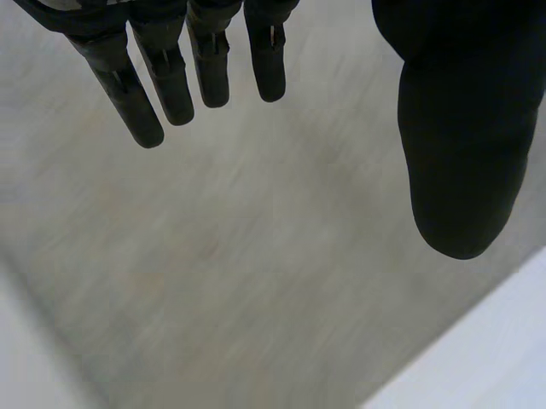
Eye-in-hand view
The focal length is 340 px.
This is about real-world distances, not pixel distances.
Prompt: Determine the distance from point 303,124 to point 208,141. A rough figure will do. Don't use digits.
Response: Seven inches

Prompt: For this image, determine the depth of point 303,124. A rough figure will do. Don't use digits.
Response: Twenty-six inches

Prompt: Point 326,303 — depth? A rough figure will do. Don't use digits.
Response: Twenty-five inches

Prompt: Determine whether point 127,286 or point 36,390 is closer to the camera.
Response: Point 36,390

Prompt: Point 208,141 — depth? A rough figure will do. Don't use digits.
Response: Twenty-five inches

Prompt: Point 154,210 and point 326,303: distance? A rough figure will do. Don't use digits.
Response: Fourteen inches

